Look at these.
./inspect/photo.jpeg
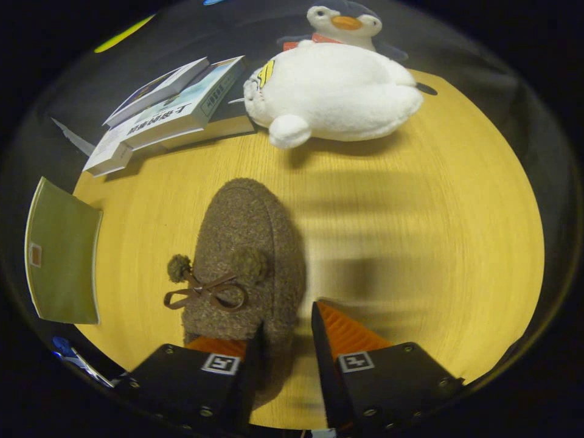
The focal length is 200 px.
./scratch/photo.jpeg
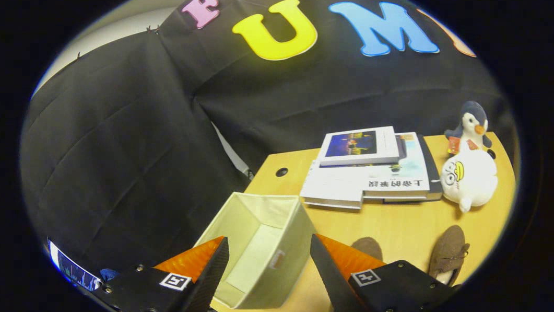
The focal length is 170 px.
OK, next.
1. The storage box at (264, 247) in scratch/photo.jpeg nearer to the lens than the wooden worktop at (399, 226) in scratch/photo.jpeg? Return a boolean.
false
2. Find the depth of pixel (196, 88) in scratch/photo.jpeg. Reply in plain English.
Close to 84.6 cm.
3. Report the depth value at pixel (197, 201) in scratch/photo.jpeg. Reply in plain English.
Roughly 85.0 cm from the viewpoint.
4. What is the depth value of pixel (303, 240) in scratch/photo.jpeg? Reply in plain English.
The camera is 30.1 cm from pixel (303, 240) in scratch/photo.jpeg.
